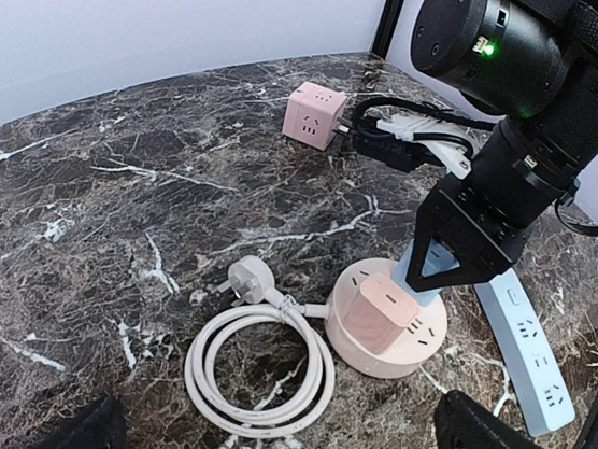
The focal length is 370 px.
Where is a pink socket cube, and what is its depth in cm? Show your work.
Pixel: (315, 107)
Opposite edges: (287, 104), (337, 123)
Apparent size = sqrt((337 - 287)**2 + (123 - 104)**2) = 53 px
Physical size ~ 6.3 cm
Depth = focal length * physical size / apparent size = 370 * 6.3 / 53 = 44.0 cm
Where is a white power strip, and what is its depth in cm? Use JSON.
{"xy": [540, 389], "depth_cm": 24.0}
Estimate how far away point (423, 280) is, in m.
0.256
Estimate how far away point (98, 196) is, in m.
0.349
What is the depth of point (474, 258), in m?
0.197
